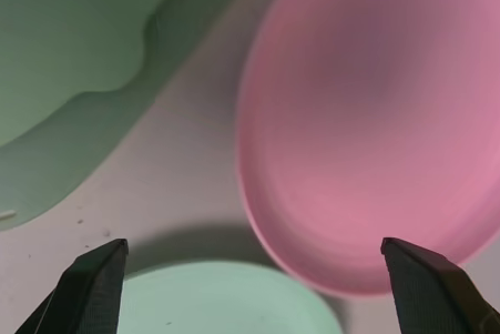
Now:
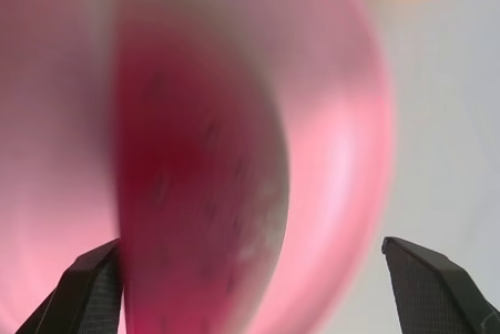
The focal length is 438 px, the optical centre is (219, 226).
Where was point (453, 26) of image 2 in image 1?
out of view
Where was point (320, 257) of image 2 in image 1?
[494, 185]
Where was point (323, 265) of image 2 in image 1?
[494, 193]
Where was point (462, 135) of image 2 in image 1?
out of view
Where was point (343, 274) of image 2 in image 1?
out of view
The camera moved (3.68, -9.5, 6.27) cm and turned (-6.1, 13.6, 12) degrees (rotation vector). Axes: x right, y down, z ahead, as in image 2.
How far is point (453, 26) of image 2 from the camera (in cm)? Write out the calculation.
In image 1: out of view, so can't triangulate
Depth by eye: about 20.8 cm
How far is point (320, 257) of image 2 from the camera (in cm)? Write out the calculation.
In image 1: (494, 185)
Lens distortion: small
Without the rotation = (494, 185) rotated by (6.1, -13.6, -12) degrees = (353, 103)
Parallax in y = 103 - 257 = -154 px
Pixels from centre = 103 - 226 = -123 px
Depth = (focal length * move down - pixels from centre * move ahead) / parallax = (438 * (-9.5) - (-123) * 6.27) / (-154) = (-4161 - (-771.21)) / (-154) = -3389.79 / (-154) = 22.0 cm
